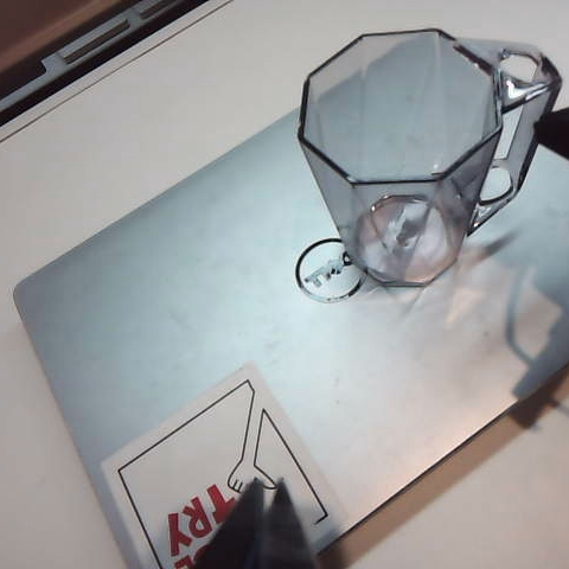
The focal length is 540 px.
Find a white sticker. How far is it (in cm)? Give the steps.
Location: (177, 479)
Opposite edges: (135, 546), (302, 444)
Size in the image = sqrt((302 - 135)^2 + (546 - 444)^2) = 196 px
Physical size ≈ 9.0 cm
Depth = focal length * physical size / size in the image = 540 * 9.0 / 196 = 24.8 cm
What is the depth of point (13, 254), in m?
0.366
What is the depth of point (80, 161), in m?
0.394
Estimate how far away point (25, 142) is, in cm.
41.2
